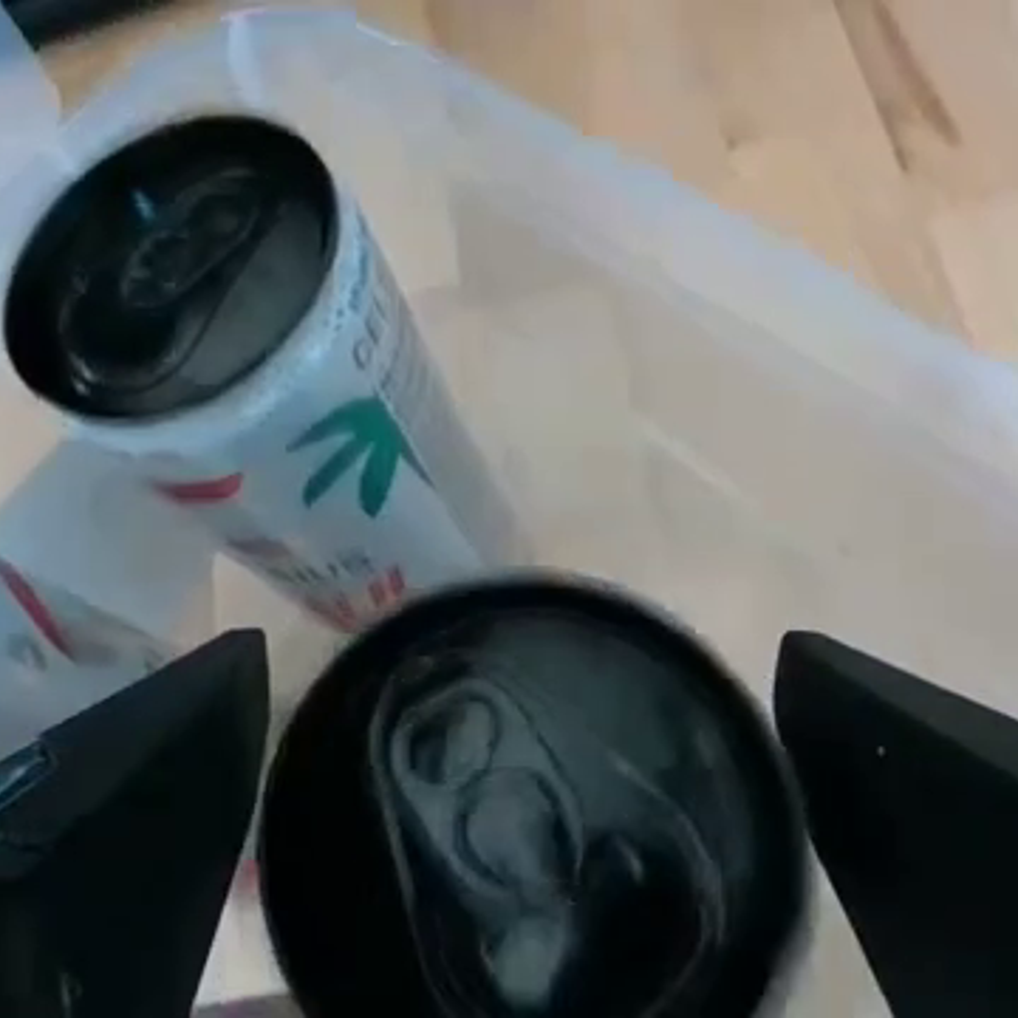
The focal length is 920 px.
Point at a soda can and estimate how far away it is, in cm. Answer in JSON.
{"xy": [210, 323], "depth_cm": 12.9}
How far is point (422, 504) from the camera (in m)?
0.160
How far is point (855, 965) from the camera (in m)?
0.212
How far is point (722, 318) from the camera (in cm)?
28.1
